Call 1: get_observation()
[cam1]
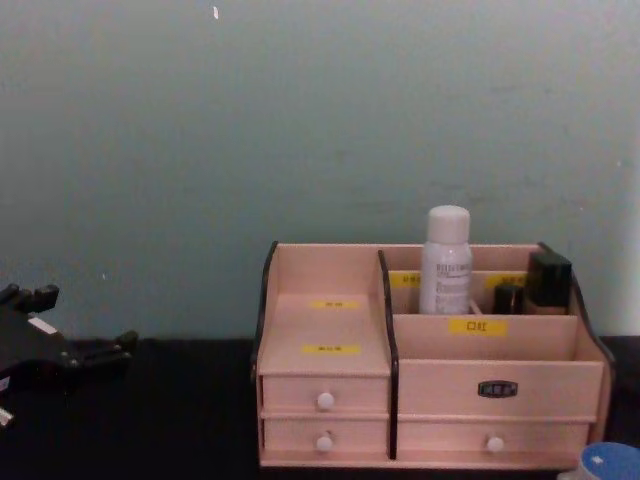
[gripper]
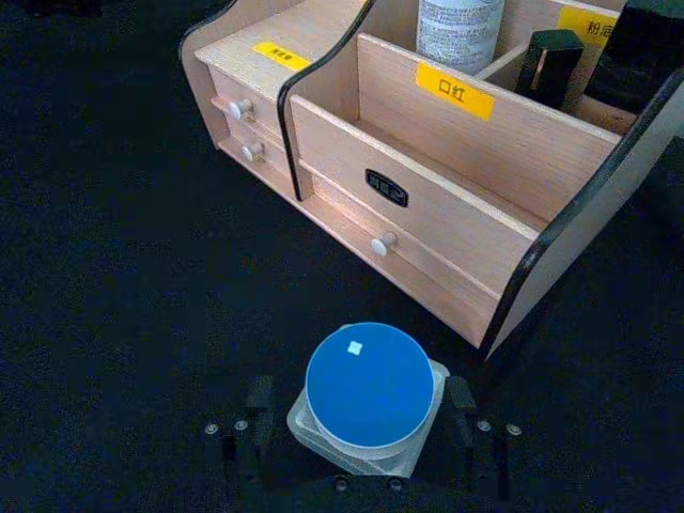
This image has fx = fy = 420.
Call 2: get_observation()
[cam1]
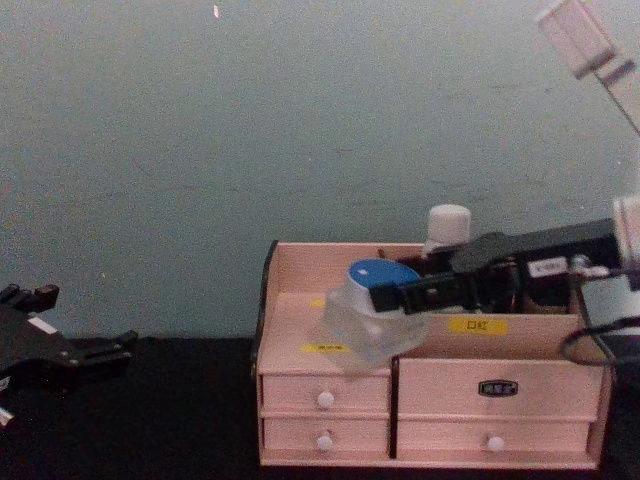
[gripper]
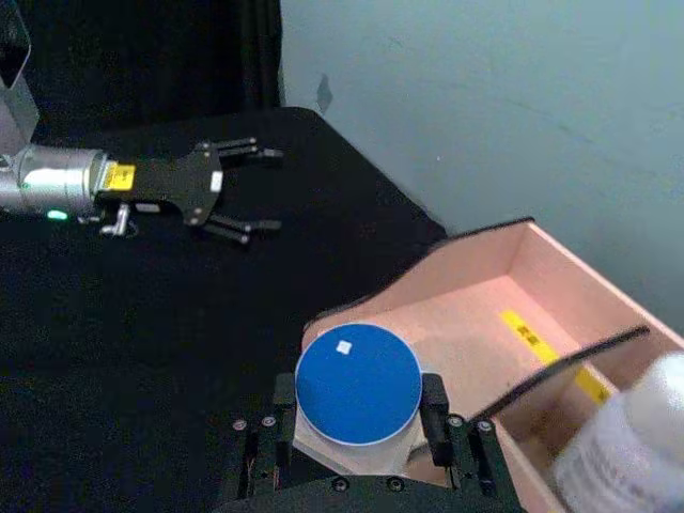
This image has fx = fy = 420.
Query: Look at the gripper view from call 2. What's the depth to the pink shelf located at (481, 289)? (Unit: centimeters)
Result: ~33.9 centimetres
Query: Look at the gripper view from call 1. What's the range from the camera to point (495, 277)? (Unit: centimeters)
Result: ~20.0 centimetres
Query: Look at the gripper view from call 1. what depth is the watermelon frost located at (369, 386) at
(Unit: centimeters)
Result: ~16.5 centimetres
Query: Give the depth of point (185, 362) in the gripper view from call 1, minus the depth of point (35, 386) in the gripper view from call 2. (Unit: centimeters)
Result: -10.4 centimetres
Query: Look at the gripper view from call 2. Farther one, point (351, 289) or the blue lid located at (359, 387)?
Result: Point (351, 289)
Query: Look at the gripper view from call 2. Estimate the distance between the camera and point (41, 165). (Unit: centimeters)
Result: ~32.4 centimetres
